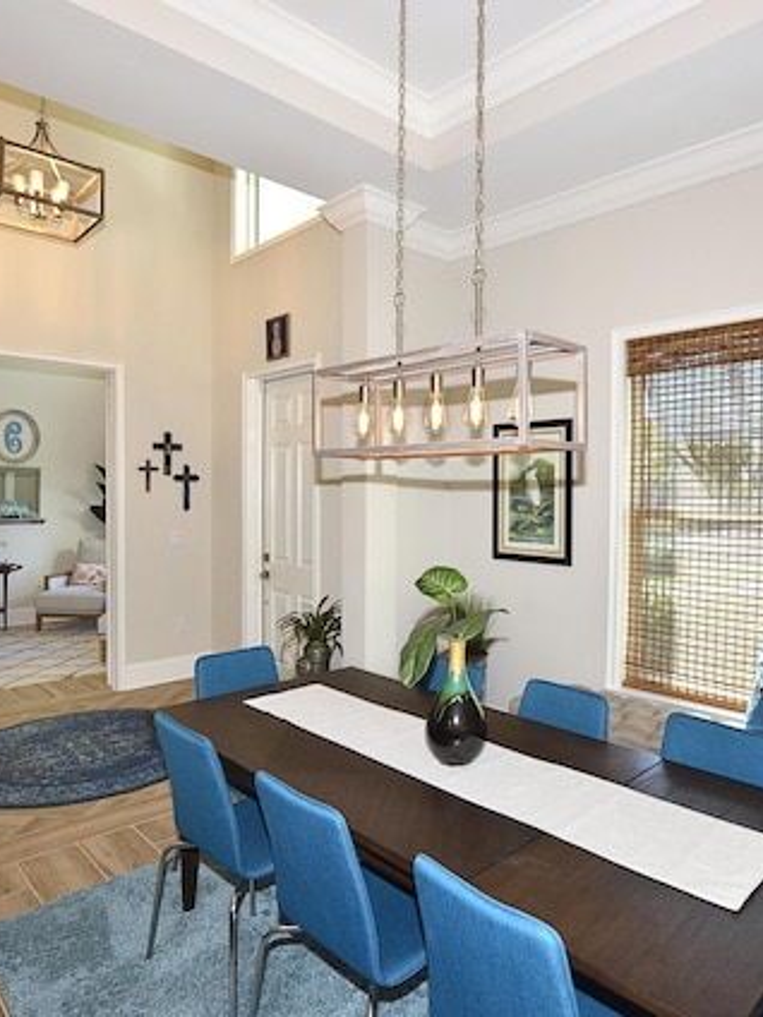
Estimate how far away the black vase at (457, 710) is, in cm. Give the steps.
Opposite edges: (457, 639), (456, 765)
Actual span ≈ 35.2 cm
Apparent span = √((457 - 456)² + (765 - 639)²) = 126 px
Focal length ≈ 700 px
Depth = focal length · actual span / apparent span = 700 · 35.2 / 126 = 195.6 cm
